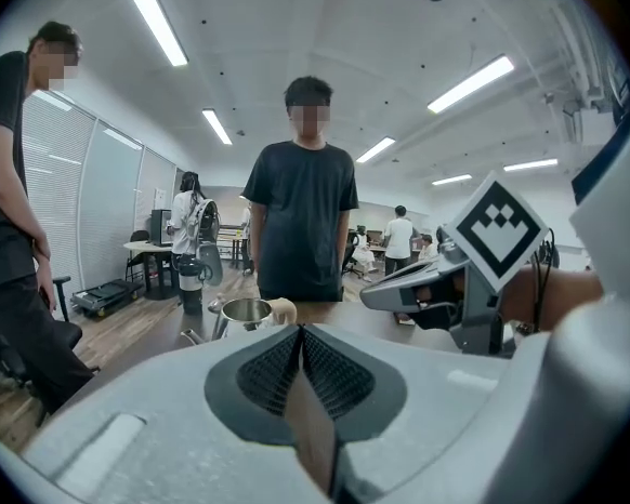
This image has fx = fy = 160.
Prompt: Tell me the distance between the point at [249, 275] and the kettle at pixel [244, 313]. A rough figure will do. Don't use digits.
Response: Three hundred thirty-eight centimetres

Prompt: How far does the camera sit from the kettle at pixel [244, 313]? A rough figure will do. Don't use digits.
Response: Thirty-one centimetres

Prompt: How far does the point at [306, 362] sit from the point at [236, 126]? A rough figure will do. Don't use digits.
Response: Five hundred one centimetres

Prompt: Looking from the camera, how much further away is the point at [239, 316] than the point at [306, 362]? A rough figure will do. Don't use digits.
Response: Twenty centimetres

